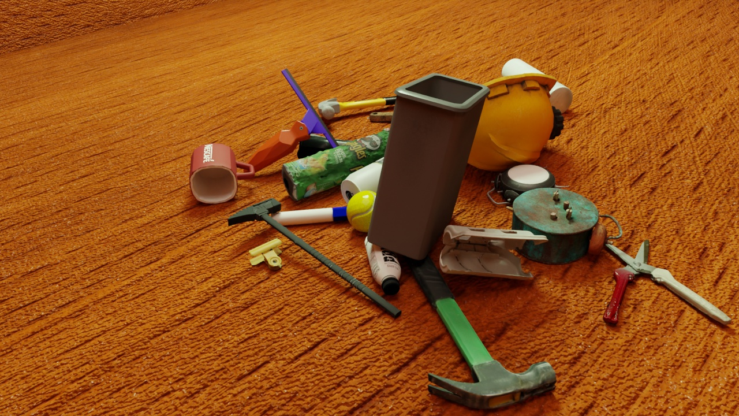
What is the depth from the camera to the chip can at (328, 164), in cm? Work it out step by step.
Opposite edges: (284, 184), (386, 145)
Actual size across the view ~ 20.3 cm
Size in the image = sqrt((386 - 284)**2 + (184 - 145)**2) = 109 px
Focal length ~ 530 px
Depth = focal length * actual size / size in the image = 530 * 20.3 / 109 = 98.7 cm
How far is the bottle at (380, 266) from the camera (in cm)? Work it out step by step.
Opposite edges: (365, 238), (396, 293)
Actual size across the view ~ 9.1 cm
Size in the image = sqrt((396 - 365)**2 + (293 - 238)**2) = 63 px
Depth = focal length * actual size / size in the image = 530 * 9.1 / 63 = 76.6 cm
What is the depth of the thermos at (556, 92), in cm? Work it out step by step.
Opposite edges: (505, 63), (571, 103)
Actual size across the view ~ 18.3 cm
Size in the image = sqrt((571 - 505)**2 + (103 - 63)**2) = 77 px
Depth = focal length * actual size / size in the image = 530 * 18.3 / 77 = 126.0 cm
